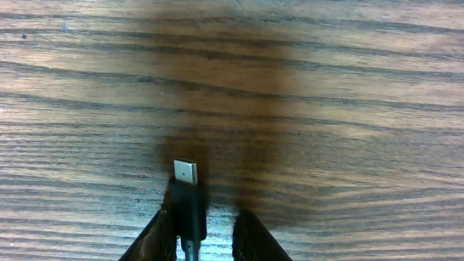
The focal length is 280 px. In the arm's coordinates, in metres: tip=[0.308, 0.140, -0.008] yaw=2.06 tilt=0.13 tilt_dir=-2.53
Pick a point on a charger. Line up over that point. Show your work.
Charger: pixel (188, 200)
Spot straight below the gripper: (211, 223)
Offset right in the picture ≈ -0.007 m
Offset up in the picture ≈ 0.012 m
Picture right, in the arm's axes = (cos(yaw), sin(yaw)) = (cos(2.06), sin(2.06)) = (-0.470, 0.883)
Picture up, in the arm's axes = (-sin(yaw), cos(yaw)) = (-0.883, -0.470)
Move = offset right · picture right + offset up · picture up = -0.007 · (-0.470, 0.883) + 0.012 · (-0.883, -0.470) = (-0.007, -0.012) m
Goal = tip + move = (0.308, 0.140) + (-0.007, -0.012) = (0.301, 0.128) m
Distance to move = √((-0.007)² + (-0.012)²) = 0.014 m
Lined up to begin with (within 0.02 m)? 0.014 < 0.02, so yes
